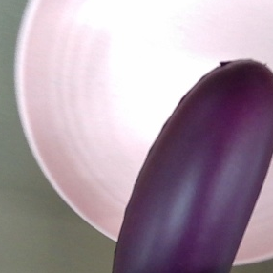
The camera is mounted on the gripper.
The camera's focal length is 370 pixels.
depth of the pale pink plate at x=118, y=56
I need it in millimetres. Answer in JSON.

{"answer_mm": 207}

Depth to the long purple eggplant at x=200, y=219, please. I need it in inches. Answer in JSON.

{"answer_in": 3.8}

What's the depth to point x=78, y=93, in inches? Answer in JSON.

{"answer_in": 8.5}

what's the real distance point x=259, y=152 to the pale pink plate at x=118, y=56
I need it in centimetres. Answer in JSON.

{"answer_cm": 12.6}

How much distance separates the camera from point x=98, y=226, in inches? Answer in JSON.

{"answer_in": 9.0}

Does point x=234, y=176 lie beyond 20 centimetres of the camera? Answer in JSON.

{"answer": false}

